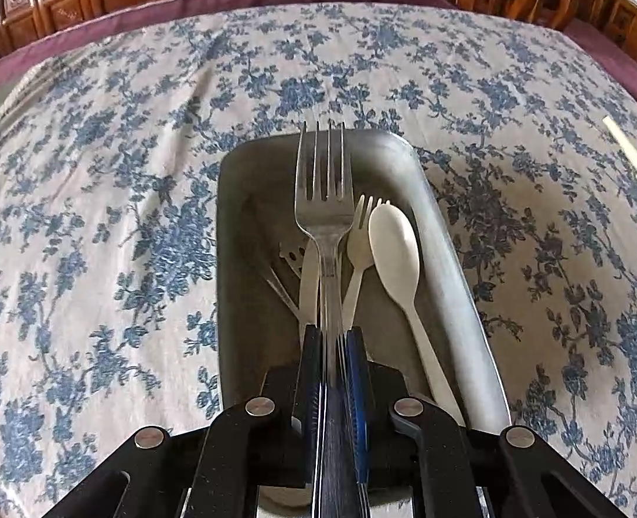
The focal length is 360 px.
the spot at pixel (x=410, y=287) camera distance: 0.22 m
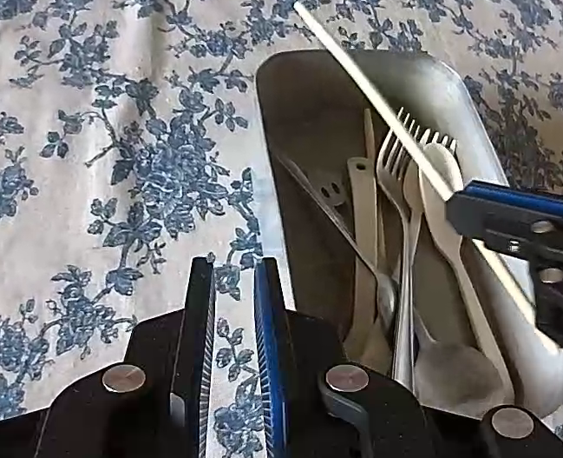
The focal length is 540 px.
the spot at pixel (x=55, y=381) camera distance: 0.23 m
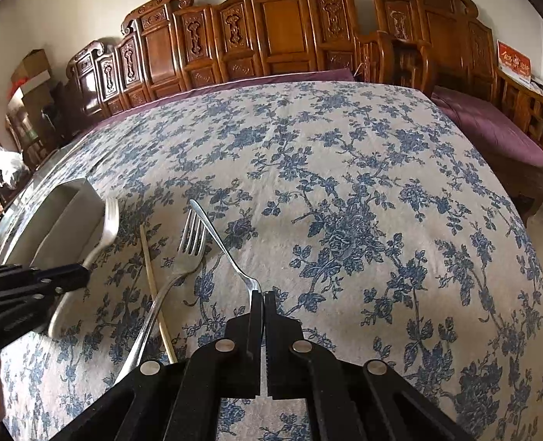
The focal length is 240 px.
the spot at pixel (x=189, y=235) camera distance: 0.21 m
